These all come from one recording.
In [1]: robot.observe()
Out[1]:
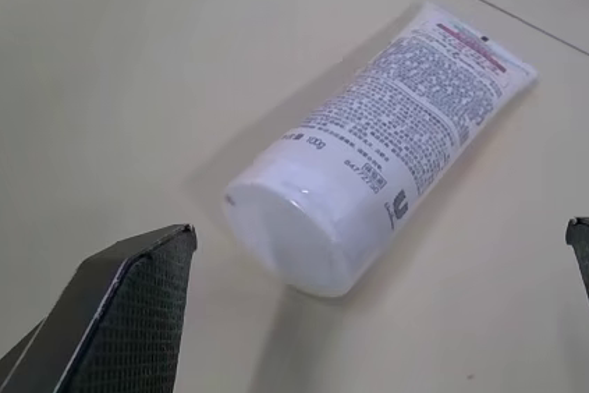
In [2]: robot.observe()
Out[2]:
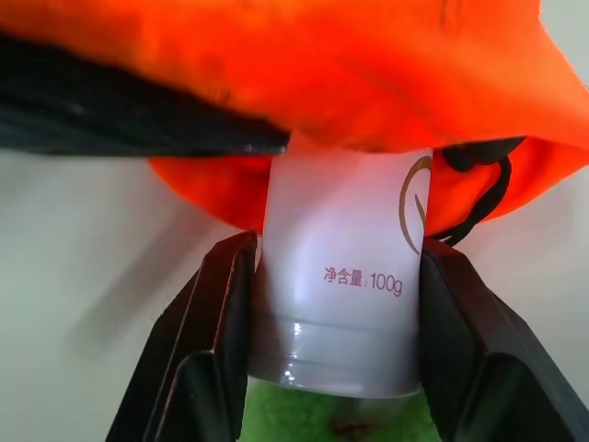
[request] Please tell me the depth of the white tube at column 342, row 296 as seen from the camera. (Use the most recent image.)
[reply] Its depth is about 72 mm.
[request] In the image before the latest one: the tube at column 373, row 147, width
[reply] My estimate is 39 mm.
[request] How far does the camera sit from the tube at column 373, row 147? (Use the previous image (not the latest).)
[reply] I'd say 147 mm.
